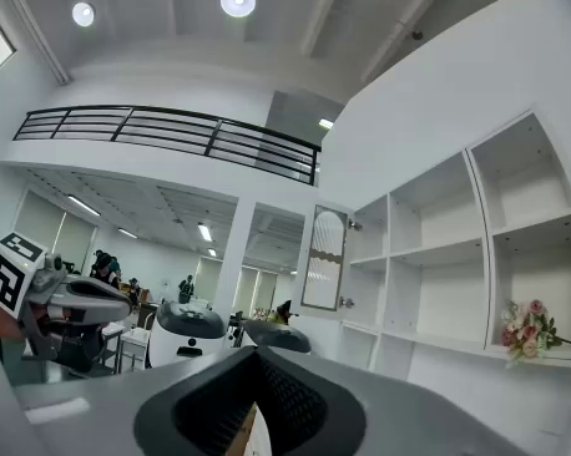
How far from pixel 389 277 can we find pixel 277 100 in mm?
3832

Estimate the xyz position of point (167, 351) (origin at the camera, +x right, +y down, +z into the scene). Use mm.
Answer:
(-712, 753, 863)

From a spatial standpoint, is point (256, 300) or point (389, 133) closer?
point (389, 133)

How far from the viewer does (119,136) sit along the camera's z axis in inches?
78.93

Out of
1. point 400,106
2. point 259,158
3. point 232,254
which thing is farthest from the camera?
point 259,158

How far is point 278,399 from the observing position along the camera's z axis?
0.233 feet

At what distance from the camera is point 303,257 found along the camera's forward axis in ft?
3.11

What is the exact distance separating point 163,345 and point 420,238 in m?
1.57

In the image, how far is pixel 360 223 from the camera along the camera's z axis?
3.663ft

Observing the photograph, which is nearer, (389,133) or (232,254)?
(389,133)

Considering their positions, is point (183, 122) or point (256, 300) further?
point (256, 300)

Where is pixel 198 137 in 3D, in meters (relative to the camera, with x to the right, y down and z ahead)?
(-1.145, -1.284, 2.365)

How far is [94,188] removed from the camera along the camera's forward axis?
2.52 metres

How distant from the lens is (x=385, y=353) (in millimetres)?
640

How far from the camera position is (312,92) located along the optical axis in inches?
126.13

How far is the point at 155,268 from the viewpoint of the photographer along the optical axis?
15.956ft

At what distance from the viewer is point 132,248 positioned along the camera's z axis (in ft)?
15.65

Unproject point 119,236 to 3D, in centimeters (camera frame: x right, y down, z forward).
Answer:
(-528.3, 8.2, 470.0)

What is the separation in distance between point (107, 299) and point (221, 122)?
2.90 metres

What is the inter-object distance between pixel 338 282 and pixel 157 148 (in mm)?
2453

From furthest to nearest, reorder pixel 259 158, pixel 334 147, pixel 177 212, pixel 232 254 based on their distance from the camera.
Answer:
pixel 177 212
pixel 259 158
pixel 334 147
pixel 232 254

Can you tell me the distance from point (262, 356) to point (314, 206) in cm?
100.3

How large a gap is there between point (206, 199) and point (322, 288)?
2.38 meters
